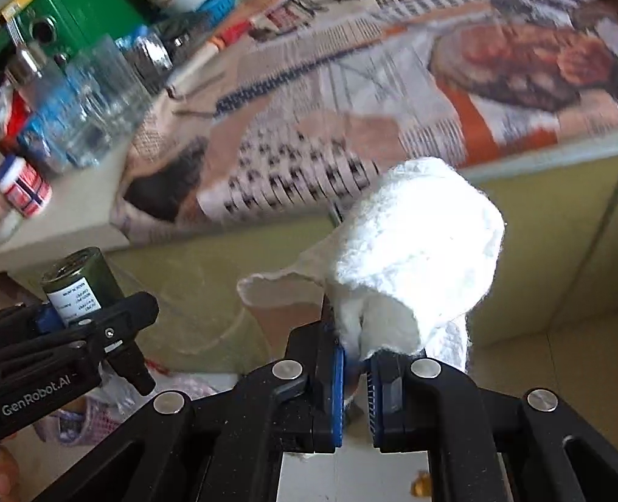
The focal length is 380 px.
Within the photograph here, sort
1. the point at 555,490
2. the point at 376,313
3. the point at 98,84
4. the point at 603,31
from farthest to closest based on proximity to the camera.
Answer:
the point at 98,84, the point at 603,31, the point at 376,313, the point at 555,490

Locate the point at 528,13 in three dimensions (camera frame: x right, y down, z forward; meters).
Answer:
(0.248, -0.266, 0.309)

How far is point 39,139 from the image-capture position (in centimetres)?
40.3

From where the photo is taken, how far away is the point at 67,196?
17.05 inches

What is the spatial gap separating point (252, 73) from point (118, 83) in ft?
0.595

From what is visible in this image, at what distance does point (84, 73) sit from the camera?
14.86 inches

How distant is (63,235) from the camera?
1.302 ft

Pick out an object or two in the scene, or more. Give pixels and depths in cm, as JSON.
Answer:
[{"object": "table", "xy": [54, 227], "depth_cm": 40.8}, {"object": "green box", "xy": [78, 2], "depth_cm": 39.9}, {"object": "crumpled white paper towel", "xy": [412, 269], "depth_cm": 9.7}]

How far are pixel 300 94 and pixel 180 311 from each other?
0.432 metres

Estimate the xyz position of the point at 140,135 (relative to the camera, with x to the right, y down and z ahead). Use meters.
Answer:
(-0.195, -0.124, 0.381)

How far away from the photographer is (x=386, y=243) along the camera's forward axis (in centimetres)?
9.9

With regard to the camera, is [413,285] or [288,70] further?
[288,70]

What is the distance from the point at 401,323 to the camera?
0.091m

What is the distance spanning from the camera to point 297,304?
0.149 meters

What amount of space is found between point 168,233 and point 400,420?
1.106 feet

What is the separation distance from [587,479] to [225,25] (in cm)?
62.5

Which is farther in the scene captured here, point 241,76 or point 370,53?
point 241,76

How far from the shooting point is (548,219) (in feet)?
1.232
